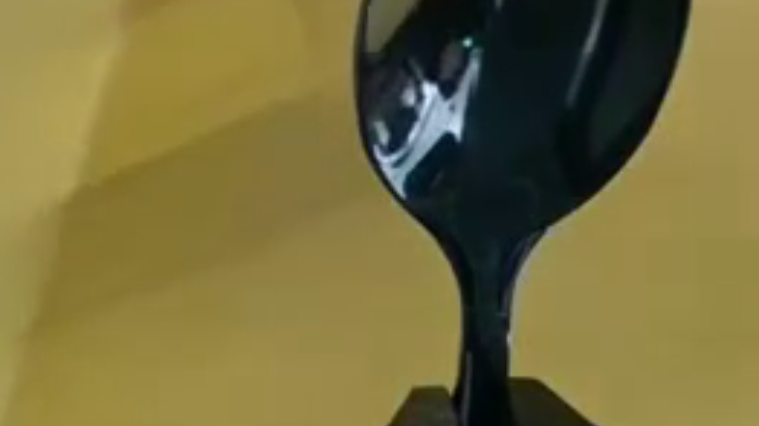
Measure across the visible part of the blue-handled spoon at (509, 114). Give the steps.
True span: about 3.1 cm
Edges: (357, 38), (619, 169)
Span in pixels = sqrt((619 - 357)^2 + (169 - 38)^2) = 293 px
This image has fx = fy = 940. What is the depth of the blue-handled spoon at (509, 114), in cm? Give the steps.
Depth = focal length * true span / span in pixels = 940 * 3.1 / 293 = 9.9 cm
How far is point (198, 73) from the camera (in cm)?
17.4
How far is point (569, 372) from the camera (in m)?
0.176
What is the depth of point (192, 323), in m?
0.186
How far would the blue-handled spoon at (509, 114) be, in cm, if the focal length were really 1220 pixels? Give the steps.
Depth = focal length * true span / span in pixels = 1220 * 3.1 / 293 = 12.9 cm
